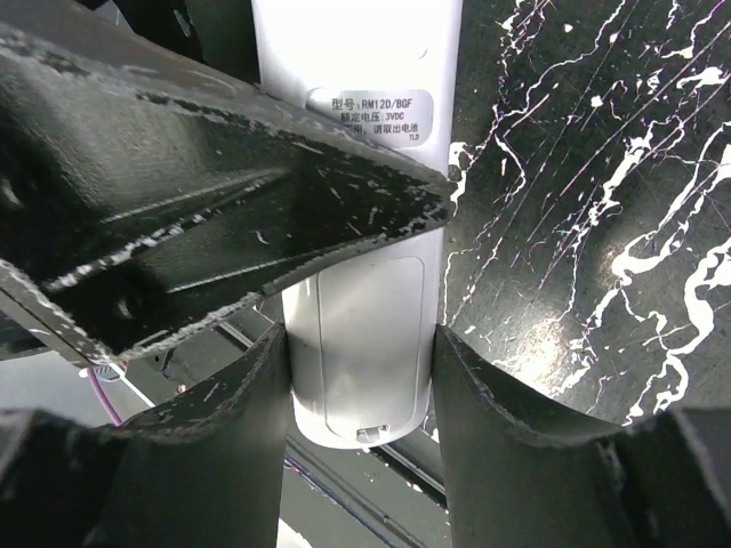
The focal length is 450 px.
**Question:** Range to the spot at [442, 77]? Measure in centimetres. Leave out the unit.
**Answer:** 9.3

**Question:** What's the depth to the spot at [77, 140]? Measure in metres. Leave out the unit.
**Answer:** 0.074

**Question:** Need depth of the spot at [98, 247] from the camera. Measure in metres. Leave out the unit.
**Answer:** 0.085

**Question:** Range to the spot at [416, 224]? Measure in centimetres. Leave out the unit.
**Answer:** 9.8

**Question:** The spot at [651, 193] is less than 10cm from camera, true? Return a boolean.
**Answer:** False

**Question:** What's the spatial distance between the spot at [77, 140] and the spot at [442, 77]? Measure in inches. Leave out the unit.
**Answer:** 2.7

